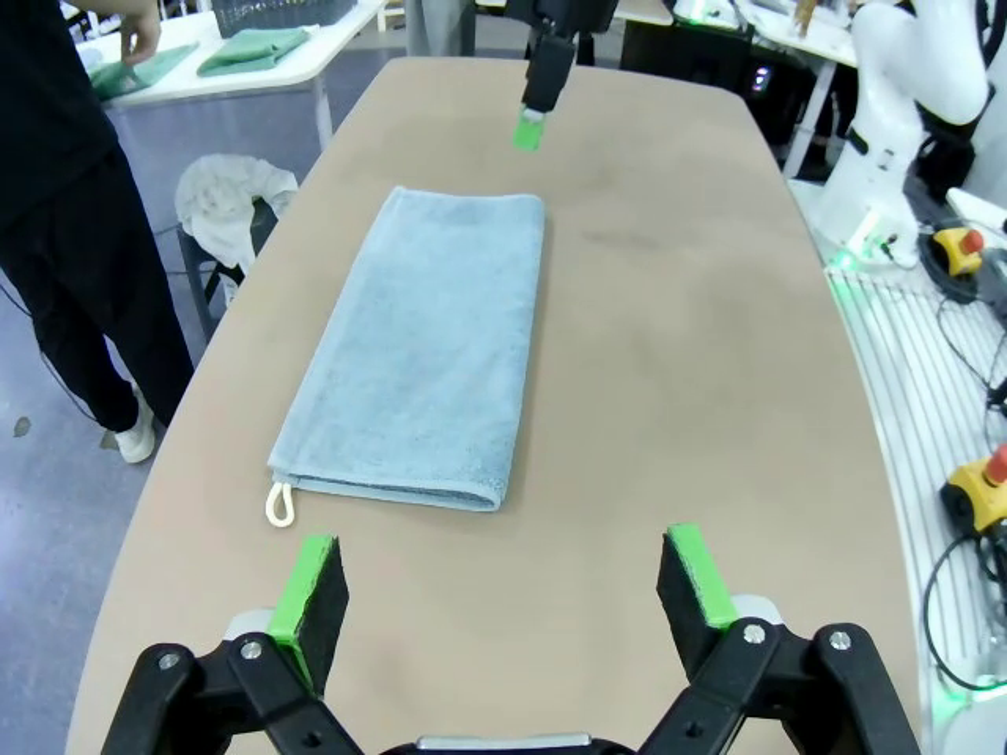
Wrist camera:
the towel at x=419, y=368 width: 18 cm
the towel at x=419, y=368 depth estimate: 46 cm
